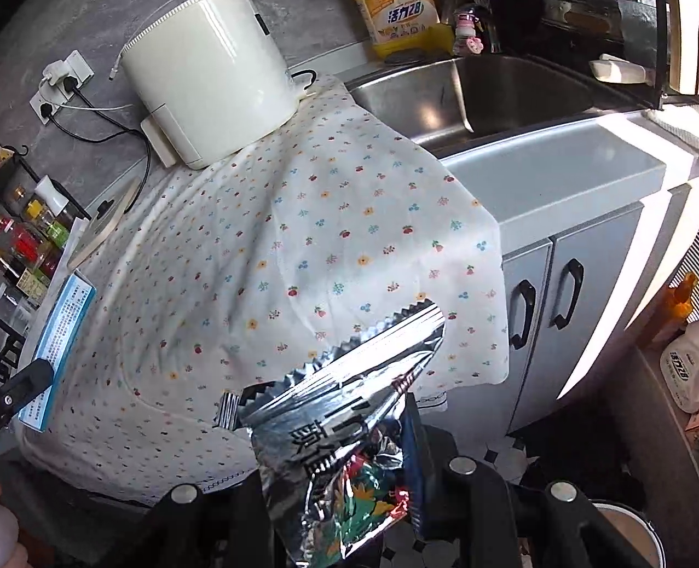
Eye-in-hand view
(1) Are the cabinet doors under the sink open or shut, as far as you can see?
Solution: The cabinet doors are shut.
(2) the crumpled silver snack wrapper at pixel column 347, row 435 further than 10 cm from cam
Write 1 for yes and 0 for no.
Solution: 0
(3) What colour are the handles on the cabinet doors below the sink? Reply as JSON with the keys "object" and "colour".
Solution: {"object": "cabinet handles", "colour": "black"}
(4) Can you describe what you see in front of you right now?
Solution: I see a kitchen counter partly covered with a patterned cloth, with a white appliance and a sink on it, and a shiny wrapper held up close to my camera.
